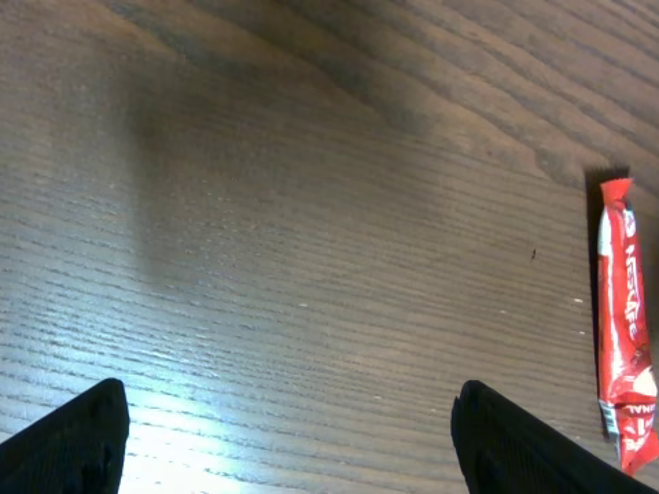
| the red packet at (628, 384) fingertip range | 23.2cm |
